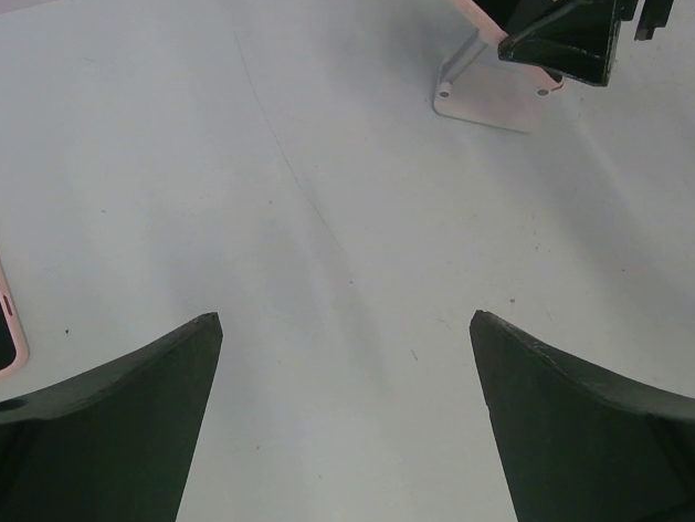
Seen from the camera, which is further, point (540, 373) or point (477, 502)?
point (477, 502)

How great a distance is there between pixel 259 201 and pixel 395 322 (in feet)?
0.550

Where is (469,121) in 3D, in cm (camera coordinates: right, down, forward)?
(12.3, -14.2, 43.7)

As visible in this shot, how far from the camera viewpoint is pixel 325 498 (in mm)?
348

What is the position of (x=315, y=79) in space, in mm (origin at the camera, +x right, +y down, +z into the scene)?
(-33, -185, 441)

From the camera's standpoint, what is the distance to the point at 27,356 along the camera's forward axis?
0.358m

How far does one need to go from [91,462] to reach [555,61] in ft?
1.141

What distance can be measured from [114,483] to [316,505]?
0.306 metres

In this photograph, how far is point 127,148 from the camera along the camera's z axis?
1.346ft

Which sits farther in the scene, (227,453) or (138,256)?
(138,256)

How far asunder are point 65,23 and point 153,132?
0.510ft

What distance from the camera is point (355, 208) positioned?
0.409 metres

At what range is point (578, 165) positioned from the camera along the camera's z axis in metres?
0.433

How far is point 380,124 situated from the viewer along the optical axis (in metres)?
0.432

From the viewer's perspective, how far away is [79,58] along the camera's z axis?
431mm

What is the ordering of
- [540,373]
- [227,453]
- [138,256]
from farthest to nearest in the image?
1. [138,256]
2. [227,453]
3. [540,373]

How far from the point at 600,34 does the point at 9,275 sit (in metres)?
0.495

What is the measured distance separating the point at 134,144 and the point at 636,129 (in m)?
0.508

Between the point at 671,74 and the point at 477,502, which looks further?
the point at 671,74

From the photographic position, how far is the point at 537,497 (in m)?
0.098

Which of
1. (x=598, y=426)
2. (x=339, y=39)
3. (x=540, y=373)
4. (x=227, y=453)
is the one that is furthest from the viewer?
(x=339, y=39)

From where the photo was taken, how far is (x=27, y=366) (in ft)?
1.175

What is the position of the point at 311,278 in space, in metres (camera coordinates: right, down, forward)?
(-0.033, 0.016, 0.391)
